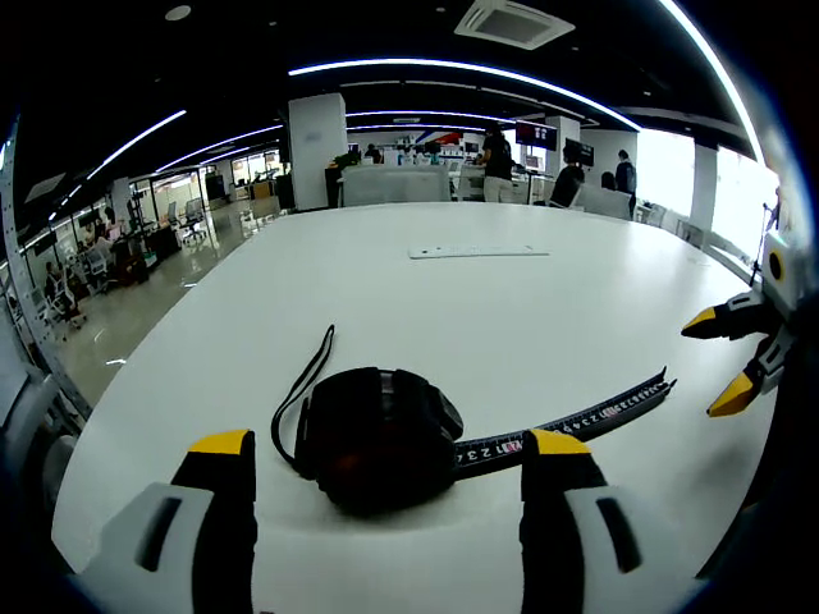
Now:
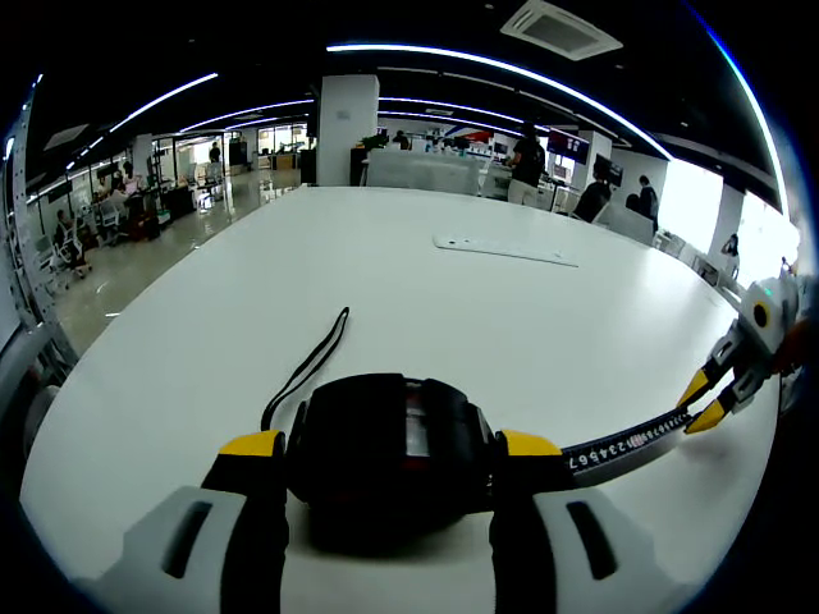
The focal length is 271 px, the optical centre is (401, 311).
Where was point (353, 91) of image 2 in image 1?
[320, 111]
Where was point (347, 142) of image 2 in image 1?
[320, 163]
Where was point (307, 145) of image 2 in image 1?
[282, 170]
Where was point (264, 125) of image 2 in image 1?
[237, 156]
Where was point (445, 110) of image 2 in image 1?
[412, 118]
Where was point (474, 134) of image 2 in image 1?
[443, 137]
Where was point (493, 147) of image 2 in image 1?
[464, 147]
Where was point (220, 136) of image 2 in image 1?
[196, 172]
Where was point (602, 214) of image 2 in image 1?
[578, 196]
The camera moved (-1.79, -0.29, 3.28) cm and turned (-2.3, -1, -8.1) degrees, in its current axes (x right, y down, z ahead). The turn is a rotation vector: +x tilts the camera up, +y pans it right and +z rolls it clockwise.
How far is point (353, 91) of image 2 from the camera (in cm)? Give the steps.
In image 1: (320, 111)
Lens distortion: too large to triangulate
Depth ≈ 381.8 cm
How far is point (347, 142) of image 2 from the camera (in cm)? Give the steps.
In image 1: (320, 163)
Lens distortion: too large to triangulate
Depth ≈ 434.4 cm
